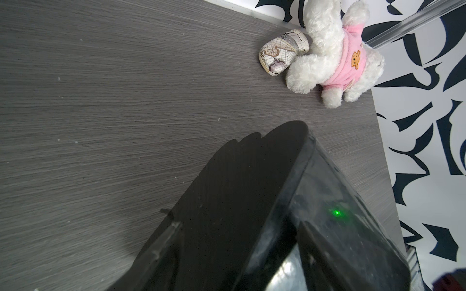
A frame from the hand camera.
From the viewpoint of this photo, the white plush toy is 380 mm away.
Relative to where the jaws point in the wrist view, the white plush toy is 63 mm up.
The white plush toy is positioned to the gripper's right.
